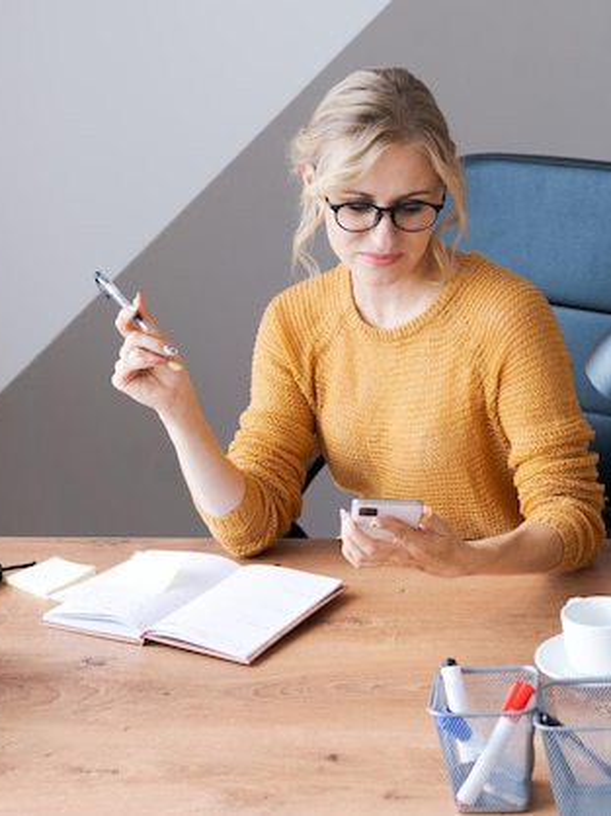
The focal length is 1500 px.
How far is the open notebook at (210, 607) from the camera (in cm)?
177.8
